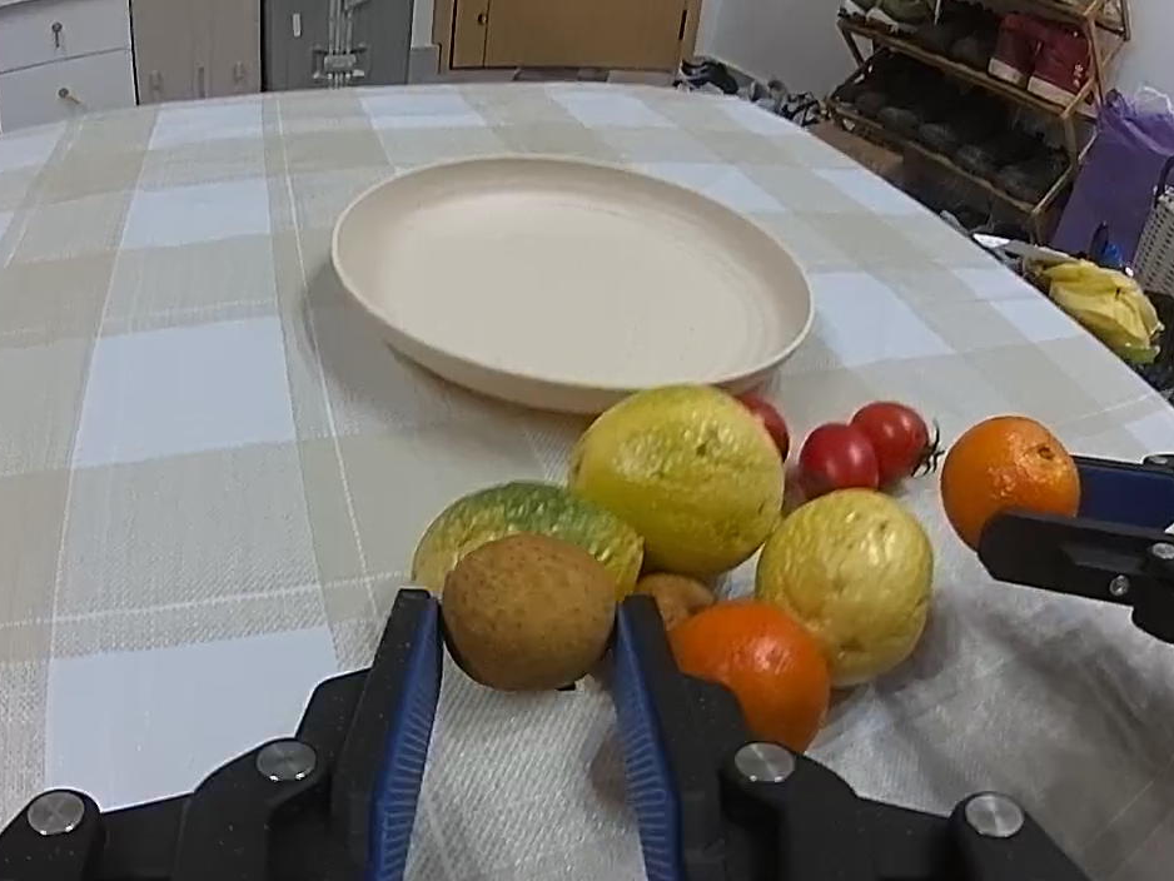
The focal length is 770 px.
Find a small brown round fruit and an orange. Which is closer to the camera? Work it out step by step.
Small brown round fruit: at (527, 603), depth ≈ 11.8 cm
Orange: at (756, 648), depth ≈ 17.7 cm
Comparison: 11.8 < 17.7
Closer: small brown round fruit
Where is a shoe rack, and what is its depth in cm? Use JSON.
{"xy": [1104, 21], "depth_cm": 130.0}
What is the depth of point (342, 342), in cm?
34.8
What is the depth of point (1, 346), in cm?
31.9
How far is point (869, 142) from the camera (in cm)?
192.0
